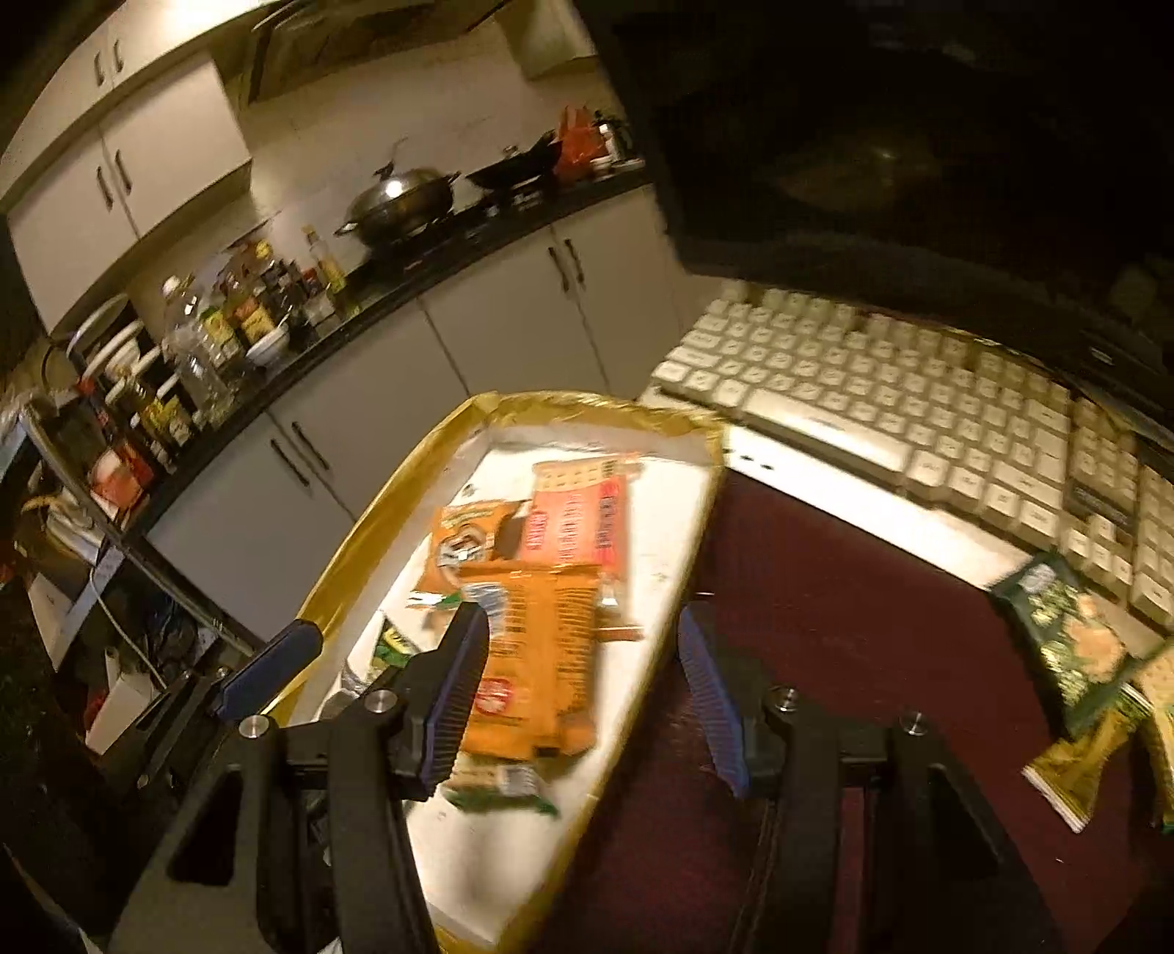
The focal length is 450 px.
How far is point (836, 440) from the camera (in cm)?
22.3
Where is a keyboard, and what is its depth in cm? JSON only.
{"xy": [939, 415], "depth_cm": 19.9}
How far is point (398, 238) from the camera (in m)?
0.973
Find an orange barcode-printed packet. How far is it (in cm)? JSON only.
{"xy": [577, 521], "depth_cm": 24.4}
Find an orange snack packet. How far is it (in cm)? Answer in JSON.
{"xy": [532, 700], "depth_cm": 16.4}
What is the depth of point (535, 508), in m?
0.261
